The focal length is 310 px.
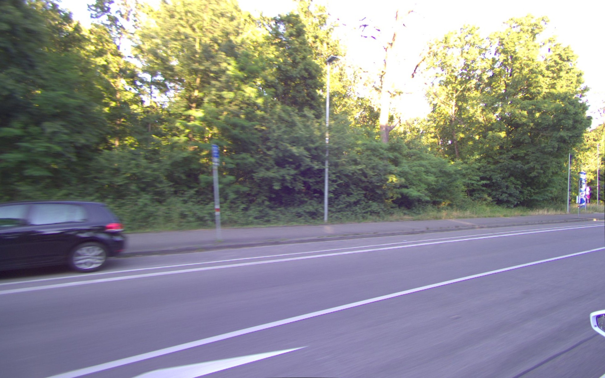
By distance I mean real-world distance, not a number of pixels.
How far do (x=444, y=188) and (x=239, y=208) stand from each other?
18.5m

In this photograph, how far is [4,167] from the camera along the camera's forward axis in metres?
11.3

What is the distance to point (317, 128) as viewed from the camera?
62.7 feet

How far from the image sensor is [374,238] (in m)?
12.2

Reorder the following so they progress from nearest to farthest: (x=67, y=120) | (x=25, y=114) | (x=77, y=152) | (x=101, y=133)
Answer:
1. (x=25, y=114)
2. (x=67, y=120)
3. (x=77, y=152)
4. (x=101, y=133)

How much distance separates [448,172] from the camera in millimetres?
23836

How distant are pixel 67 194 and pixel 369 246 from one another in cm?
1169

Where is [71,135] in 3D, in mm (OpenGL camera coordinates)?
(-8965, 2047, -11935)

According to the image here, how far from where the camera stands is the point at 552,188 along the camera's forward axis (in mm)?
35292

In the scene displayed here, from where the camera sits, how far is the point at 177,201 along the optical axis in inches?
556

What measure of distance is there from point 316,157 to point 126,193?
9352 millimetres

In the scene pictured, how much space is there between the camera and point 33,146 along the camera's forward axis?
10.6 m

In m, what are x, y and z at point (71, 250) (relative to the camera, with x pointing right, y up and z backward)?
(-4.78, -1.16, -6.36)

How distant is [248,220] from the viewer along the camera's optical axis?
14656 millimetres

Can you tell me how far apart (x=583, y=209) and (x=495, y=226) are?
26.5 metres

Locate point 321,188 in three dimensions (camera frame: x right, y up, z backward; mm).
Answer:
(940, 148, -17803)

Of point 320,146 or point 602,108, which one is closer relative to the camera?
point 320,146

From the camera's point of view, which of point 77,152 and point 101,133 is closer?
point 77,152

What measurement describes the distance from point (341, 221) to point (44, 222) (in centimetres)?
1301

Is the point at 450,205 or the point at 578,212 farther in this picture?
the point at 578,212

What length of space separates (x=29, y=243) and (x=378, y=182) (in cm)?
1686

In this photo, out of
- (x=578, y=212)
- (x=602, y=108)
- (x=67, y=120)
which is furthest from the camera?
(x=602, y=108)

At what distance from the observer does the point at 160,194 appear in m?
14.5
